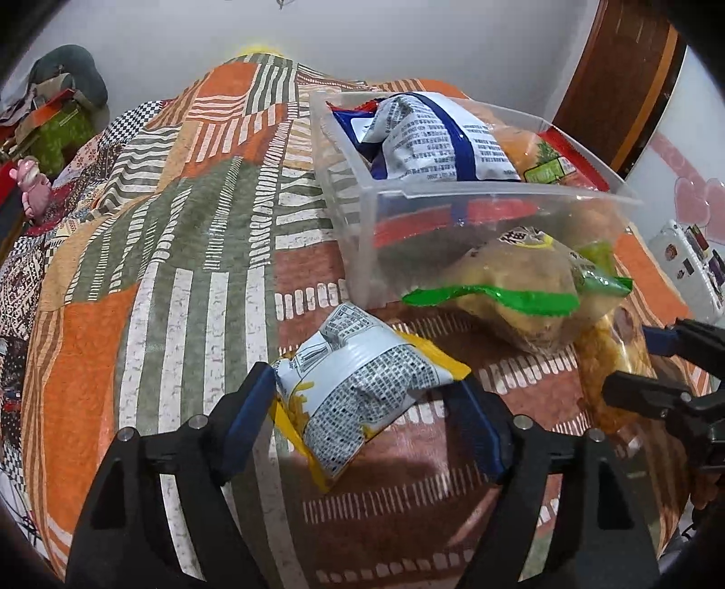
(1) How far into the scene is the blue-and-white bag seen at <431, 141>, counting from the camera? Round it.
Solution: ~0.10 m
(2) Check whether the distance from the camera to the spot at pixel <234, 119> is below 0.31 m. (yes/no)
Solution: no
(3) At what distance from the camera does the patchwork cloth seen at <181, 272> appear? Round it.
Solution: ~0.15 m
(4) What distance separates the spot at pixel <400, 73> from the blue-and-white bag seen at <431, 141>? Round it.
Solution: ~1.64 m
